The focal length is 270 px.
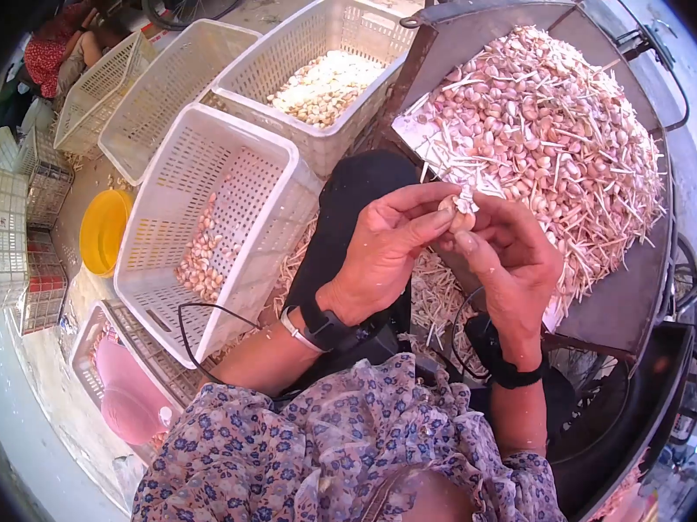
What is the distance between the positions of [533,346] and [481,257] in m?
0.094

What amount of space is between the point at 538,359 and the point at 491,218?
132 mm

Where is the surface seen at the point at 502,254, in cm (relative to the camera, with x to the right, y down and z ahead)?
(13.4, -0.7, 20.6)

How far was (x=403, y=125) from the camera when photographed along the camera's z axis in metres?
0.427

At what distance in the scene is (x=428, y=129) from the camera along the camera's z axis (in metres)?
0.436

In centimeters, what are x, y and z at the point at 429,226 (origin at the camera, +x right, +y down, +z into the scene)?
(6.0, -2.6, 19.4)

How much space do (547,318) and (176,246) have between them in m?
1.022

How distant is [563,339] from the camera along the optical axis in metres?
0.421

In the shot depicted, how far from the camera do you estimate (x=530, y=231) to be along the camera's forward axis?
154 millimetres

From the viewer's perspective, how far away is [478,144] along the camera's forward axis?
1.402 ft

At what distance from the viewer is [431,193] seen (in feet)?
0.660

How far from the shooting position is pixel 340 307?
22.4cm

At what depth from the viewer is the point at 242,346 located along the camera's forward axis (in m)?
0.248

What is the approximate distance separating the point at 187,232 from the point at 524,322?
0.886 meters

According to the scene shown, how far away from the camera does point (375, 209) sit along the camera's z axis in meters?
0.219

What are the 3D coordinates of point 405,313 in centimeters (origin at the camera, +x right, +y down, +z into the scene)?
(8.1, 7.4, 37.1)

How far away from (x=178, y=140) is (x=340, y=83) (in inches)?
20.69

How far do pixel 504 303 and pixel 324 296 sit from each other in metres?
0.146
